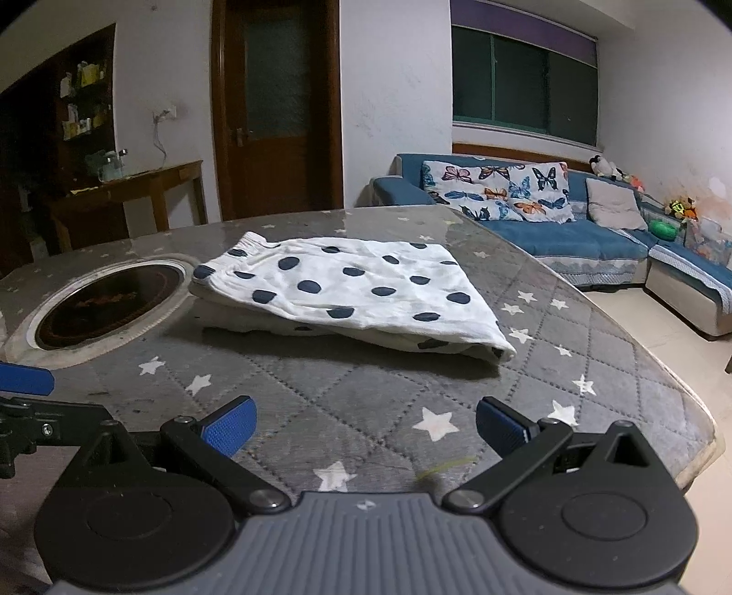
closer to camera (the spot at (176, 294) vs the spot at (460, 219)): the spot at (176, 294)
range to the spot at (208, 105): 5.9 ft
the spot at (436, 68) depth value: 6.1 ft
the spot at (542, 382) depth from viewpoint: 0.7 ft
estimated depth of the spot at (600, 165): 7.4 ft
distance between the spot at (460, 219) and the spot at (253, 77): 7.5 ft
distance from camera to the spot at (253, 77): 6.3 ft
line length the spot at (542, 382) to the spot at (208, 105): 8.1 ft
